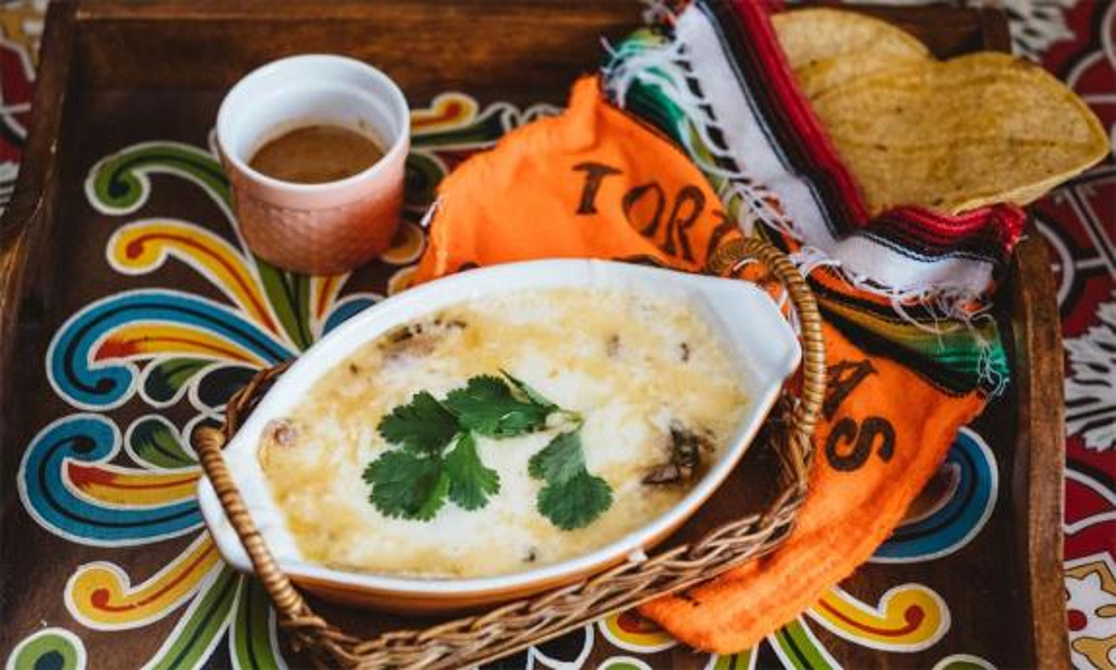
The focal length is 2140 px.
Could you work out the distance between the cilantro sprig located at (460, 463) and the white oval serving bowl rim located at (443, 300)?
A. 0.018 m B. 0.009 m C. 0.036 m D. 0.071 m
D
How far is the pink ceramic cup located at (327, 204) to the orange cloth napkin located at (680, 230)?
A. 0.142 m B. 0.070 m
A
i need the depth for the cilantro sprig located at (460, 463)
A. 0.410 m B. 0.743 m C. 0.227 m
B
How much distance separates the camera from the white oval serving bowl rim located at (443, 300)?
A. 0.536 m B. 0.784 m C. 1.147 m
B
Give the depth of the spot at pixel (1080, 350) relative to the camera.
A. 0.881 m B. 1.389 m C. 2.188 m D. 0.559 m
A
please estimate depth for the orange cloth napkin
A. 0.291 m B. 0.498 m C. 0.852 m D. 1.456 m
C
Is the pink ceramic cup less than 2 m out from the lens?
A. No B. Yes
B
